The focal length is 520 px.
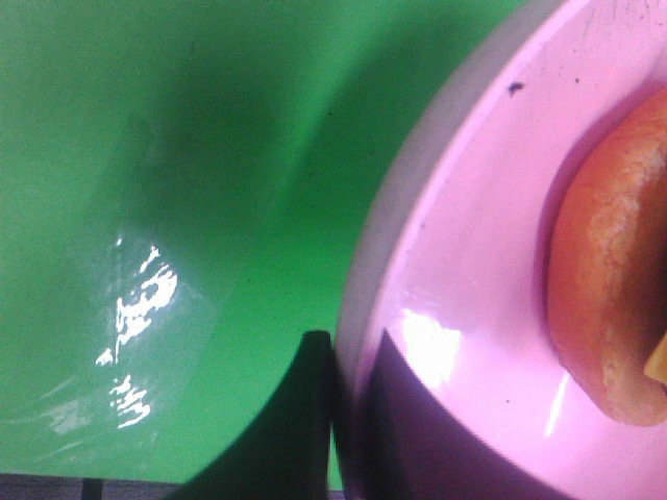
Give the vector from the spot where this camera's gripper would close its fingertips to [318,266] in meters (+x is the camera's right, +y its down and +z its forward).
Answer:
(-0.007, -0.017, 0.093)

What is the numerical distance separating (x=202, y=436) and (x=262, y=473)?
16.6 centimetres

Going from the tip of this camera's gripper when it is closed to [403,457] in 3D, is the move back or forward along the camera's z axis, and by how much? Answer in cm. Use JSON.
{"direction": "back", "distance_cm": 5.0}

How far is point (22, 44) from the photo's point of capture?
0.138 metres

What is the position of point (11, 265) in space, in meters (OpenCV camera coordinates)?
(-0.096, 0.010, 0.158)

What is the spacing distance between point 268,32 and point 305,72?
0.062ft

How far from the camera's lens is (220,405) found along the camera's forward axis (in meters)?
0.213

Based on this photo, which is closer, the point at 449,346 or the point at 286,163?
the point at 449,346

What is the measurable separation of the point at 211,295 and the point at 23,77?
0.300 feet

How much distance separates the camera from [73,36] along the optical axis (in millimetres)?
143

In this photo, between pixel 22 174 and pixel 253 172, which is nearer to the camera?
pixel 22 174

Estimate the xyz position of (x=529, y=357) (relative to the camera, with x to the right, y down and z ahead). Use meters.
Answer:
(0.052, 0.034, 0.140)

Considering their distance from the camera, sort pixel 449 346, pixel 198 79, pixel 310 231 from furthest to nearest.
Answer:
pixel 310 231
pixel 198 79
pixel 449 346

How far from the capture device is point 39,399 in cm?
17.6

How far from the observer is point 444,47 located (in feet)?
0.678

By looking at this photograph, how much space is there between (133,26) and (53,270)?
0.256 ft

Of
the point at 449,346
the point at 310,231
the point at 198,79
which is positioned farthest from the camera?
the point at 310,231

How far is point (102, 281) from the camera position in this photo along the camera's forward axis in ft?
0.563

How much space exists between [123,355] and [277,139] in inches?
3.69

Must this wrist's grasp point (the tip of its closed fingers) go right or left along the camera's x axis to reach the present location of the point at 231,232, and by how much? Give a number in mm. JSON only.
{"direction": "left", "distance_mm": 37}

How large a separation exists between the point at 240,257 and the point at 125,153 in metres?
0.056

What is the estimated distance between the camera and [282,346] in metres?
0.219

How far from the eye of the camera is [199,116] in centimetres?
16.9

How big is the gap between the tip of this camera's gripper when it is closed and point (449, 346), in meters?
0.030

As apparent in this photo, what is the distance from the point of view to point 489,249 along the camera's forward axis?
126mm

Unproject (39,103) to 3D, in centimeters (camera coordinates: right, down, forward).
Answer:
(-8.1, -3.5, 14.5)
